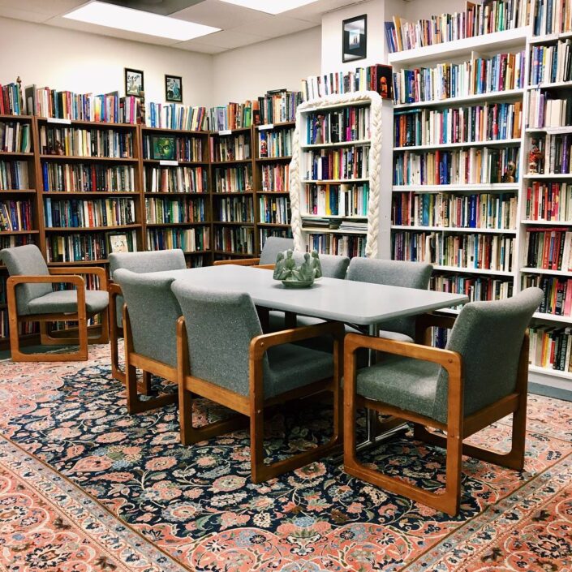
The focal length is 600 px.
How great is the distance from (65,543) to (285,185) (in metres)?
4.02

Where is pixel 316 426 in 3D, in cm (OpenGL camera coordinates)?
(16, -74, -314)

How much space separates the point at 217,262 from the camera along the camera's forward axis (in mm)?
4906

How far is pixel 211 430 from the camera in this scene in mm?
2982

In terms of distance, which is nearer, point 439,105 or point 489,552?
point 489,552

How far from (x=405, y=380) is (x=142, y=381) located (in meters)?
2.04

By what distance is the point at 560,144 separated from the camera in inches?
147

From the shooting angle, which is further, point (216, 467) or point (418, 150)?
point (418, 150)

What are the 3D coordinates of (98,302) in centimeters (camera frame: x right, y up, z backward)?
(-145, -13, -463)

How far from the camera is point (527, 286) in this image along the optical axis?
4023 millimetres

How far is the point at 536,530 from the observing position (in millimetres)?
2166

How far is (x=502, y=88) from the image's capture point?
13.1ft

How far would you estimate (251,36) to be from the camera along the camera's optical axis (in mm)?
5922

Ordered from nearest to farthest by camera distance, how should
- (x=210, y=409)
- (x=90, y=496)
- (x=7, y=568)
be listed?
(x=7, y=568)
(x=90, y=496)
(x=210, y=409)

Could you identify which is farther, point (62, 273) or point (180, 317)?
point (62, 273)

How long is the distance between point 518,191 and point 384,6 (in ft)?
6.08

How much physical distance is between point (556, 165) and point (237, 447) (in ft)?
8.62

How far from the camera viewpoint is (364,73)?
4.55 metres

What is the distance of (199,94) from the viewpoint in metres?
6.69

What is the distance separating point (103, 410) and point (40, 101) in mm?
2968

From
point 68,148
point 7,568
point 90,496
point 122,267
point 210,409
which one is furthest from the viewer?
point 68,148

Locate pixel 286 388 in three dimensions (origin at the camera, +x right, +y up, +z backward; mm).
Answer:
(4, -442, -2586)

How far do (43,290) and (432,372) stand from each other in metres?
3.46
